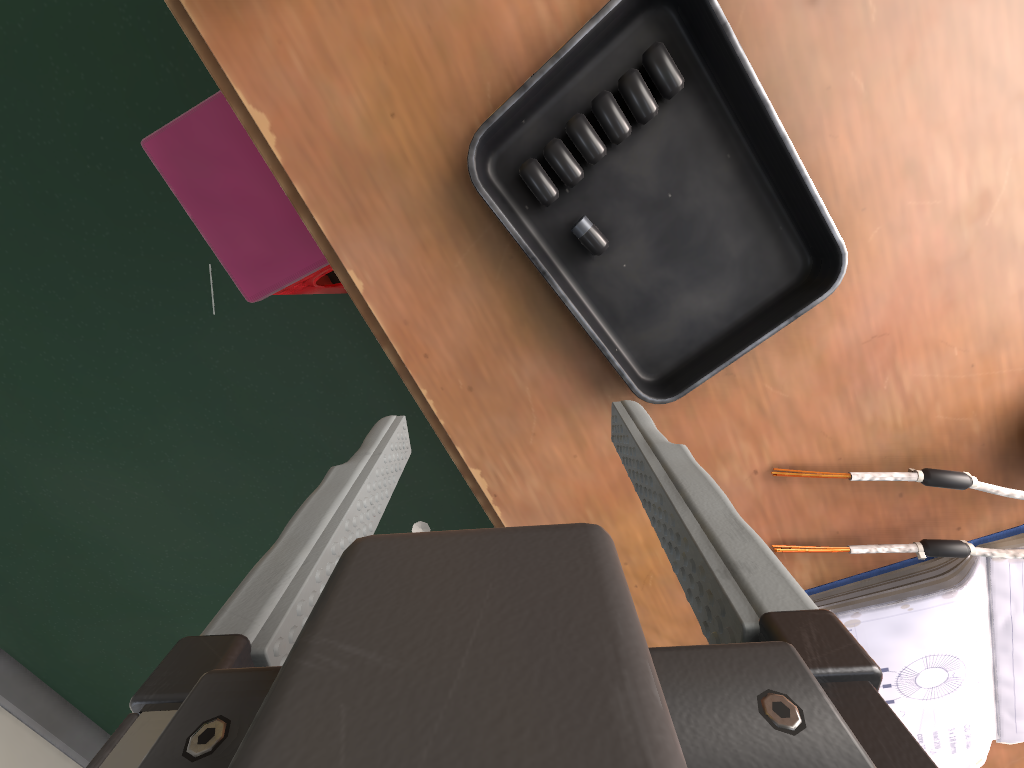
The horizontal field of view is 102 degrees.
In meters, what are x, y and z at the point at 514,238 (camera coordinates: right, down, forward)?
(0.002, -0.091, 0.262)

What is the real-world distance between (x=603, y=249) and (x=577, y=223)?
0.024 metres

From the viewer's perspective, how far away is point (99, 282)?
1.032 metres

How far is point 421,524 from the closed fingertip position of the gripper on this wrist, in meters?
0.116

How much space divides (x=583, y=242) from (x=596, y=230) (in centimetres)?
1.1

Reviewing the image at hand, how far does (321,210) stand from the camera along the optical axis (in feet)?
0.918

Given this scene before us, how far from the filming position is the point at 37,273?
1025mm

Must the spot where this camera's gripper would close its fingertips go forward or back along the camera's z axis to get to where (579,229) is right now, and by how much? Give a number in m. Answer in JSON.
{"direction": "forward", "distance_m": 0.101}

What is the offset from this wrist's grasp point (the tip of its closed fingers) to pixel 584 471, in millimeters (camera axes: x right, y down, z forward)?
(61, 55, 179)

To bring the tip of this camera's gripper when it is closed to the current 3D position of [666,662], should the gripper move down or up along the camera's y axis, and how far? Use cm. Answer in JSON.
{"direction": "down", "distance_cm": 1.9}

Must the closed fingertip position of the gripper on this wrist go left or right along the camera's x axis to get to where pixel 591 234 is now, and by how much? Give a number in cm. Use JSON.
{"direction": "right", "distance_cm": 5.2}

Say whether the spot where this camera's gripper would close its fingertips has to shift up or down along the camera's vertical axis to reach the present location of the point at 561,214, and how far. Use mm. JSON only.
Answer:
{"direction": "up", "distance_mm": 130}

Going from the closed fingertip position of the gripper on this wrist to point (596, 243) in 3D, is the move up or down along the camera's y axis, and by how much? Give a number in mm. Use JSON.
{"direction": "up", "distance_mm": 108}

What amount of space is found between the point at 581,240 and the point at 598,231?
12 millimetres

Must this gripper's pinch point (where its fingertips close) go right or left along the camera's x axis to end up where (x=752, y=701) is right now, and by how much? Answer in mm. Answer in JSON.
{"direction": "right", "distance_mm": 29}

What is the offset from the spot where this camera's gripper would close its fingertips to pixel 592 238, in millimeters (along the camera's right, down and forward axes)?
(53, -111, 102)

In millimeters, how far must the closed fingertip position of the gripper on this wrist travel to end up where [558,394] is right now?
161

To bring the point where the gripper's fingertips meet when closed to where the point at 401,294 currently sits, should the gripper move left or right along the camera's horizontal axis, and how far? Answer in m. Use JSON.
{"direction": "left", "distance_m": 0.078}

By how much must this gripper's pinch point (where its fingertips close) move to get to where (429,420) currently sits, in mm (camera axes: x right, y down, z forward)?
(-67, 13, 177)

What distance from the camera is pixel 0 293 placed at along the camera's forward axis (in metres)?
1.042
